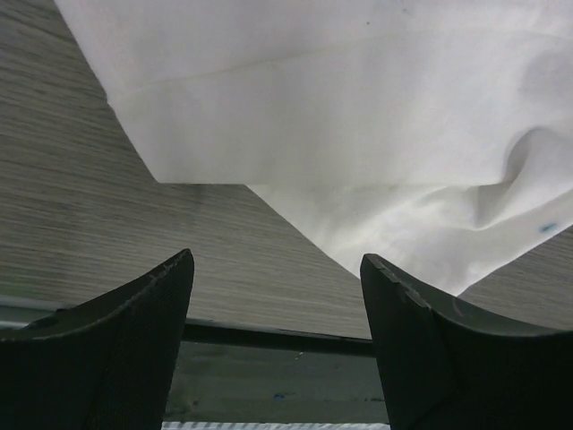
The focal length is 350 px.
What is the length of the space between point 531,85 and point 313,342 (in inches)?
7.56

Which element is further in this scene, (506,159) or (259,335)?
(259,335)

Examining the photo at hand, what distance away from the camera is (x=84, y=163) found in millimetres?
134

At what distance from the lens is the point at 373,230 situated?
0.582 ft

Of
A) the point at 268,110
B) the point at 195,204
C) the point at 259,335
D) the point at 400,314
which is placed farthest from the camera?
the point at 259,335

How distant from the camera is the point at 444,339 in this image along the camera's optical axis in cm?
7.6

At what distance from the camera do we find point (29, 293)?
170 millimetres

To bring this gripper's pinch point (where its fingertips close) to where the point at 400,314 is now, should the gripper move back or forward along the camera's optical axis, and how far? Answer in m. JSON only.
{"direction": "back", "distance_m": 0.047}

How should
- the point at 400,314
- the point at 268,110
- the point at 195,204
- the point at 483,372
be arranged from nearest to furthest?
the point at 483,372
the point at 400,314
the point at 268,110
the point at 195,204

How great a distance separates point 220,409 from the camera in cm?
27.4

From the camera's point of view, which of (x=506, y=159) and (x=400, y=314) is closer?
(x=400, y=314)

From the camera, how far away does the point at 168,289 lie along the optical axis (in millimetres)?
116

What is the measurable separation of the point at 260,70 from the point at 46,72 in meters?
0.07

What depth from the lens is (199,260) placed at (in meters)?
0.17

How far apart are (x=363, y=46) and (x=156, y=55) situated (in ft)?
0.23

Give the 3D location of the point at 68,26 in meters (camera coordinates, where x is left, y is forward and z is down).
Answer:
(0.066, 0.105, -0.058)

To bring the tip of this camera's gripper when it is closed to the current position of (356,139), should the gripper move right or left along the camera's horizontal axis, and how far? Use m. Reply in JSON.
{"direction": "right", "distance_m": 0.032}

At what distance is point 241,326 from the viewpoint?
0.711 ft

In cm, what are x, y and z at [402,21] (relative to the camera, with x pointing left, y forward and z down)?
(-4.0, 12.0, -6.8)

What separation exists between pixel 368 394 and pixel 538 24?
28.7 cm

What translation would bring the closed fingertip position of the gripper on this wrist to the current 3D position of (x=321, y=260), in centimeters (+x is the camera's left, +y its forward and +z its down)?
(-2.2, 4.1, 0.5)

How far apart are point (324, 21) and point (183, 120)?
60 mm

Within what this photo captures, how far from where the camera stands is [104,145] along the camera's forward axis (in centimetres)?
13.1

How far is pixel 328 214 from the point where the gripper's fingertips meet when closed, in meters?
0.04

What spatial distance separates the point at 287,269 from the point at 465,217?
93mm

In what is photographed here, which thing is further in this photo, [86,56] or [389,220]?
[389,220]

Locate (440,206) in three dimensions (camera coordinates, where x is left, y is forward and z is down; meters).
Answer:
(-0.074, 0.169, -0.005)
